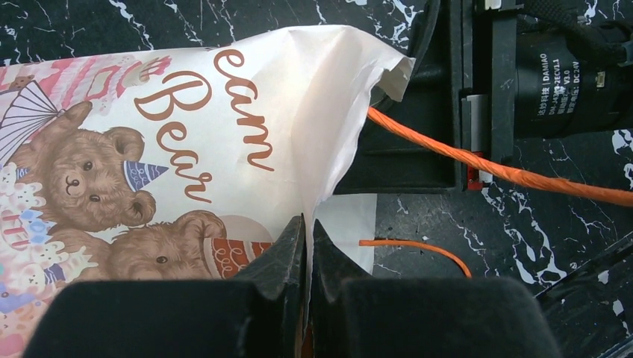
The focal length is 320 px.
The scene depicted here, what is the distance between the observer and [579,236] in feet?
0.965

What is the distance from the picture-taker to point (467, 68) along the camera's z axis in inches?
5.90

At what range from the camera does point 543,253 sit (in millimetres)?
290

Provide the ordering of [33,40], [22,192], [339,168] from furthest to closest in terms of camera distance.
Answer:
[33,40]
[22,192]
[339,168]

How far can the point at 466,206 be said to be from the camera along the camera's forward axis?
288mm

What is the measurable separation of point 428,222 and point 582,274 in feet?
0.505

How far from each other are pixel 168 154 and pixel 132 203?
32mm

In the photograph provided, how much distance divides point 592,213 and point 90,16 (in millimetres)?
483

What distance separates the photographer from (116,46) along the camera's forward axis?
0.902 feet

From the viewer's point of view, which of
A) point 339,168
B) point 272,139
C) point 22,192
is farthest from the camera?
point 22,192

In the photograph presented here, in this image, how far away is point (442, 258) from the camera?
283 millimetres

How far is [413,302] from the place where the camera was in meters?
0.031

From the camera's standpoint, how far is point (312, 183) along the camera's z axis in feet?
0.447

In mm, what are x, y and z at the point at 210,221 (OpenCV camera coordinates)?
(-47, 18, 152)

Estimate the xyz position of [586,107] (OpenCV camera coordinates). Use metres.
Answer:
(0.134, -0.036, 0.155)

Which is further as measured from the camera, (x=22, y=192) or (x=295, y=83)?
(x=22, y=192)

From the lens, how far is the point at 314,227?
0.122m

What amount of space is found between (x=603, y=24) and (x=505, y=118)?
7.4 centimetres

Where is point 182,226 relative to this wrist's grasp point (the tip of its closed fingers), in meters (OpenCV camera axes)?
(-0.060, 0.003, 0.006)

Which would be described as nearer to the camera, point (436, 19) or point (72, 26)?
point (436, 19)

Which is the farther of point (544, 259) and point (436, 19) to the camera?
point (544, 259)

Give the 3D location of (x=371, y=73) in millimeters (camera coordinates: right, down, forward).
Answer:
(24, -43, 126)

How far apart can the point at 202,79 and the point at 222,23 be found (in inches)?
6.54

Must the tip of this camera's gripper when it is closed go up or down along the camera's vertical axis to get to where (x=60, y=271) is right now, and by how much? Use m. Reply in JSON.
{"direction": "down", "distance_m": 0.030}

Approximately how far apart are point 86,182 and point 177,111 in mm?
68

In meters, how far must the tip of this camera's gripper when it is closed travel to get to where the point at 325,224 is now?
0.127

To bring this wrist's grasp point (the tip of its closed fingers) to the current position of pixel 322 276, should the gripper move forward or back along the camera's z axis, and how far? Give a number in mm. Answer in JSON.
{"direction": "back", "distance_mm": 70}
